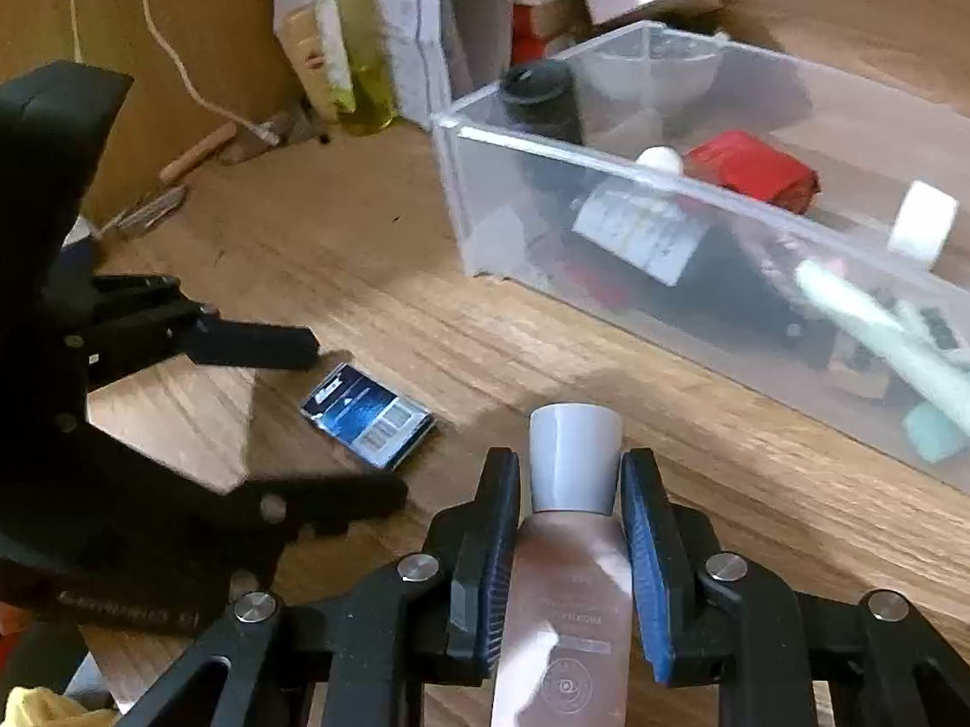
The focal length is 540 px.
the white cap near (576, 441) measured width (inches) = 0.8
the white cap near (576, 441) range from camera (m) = 0.117
